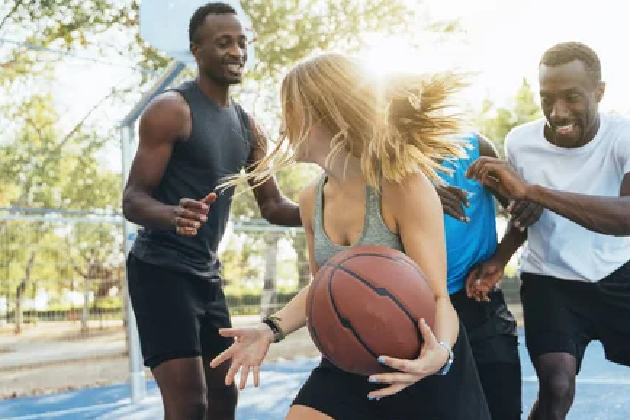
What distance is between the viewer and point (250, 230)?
10941 mm

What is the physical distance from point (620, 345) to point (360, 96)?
5.56 ft

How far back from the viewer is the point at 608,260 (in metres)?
3.18

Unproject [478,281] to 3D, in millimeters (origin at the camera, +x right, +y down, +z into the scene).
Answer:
(612, 267, 2819)

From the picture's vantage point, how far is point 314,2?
15.7 m

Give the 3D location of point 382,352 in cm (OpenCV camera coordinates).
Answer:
(17, 36, 190)

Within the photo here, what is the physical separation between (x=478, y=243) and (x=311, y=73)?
43.1 inches

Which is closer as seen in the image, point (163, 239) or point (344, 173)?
point (344, 173)

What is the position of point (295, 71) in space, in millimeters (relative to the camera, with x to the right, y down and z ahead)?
(-58, -413, 2258)

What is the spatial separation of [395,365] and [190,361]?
149cm

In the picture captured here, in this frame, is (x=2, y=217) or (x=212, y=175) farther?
(x=2, y=217)

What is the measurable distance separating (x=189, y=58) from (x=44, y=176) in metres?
6.71

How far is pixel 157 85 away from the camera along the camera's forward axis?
6972 mm

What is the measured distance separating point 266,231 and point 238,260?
79cm

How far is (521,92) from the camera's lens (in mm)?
23614

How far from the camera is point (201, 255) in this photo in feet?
11.0

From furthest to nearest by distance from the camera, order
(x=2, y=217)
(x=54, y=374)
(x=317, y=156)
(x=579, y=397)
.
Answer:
1. (x=54, y=374)
2. (x=2, y=217)
3. (x=579, y=397)
4. (x=317, y=156)

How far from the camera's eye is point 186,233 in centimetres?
281

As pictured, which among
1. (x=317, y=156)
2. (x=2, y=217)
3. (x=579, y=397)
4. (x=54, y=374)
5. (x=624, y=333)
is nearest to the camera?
(x=317, y=156)

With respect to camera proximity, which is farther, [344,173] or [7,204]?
[7,204]

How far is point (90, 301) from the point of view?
31.5 feet

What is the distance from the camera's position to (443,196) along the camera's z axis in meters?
2.79

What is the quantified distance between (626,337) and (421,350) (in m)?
1.53
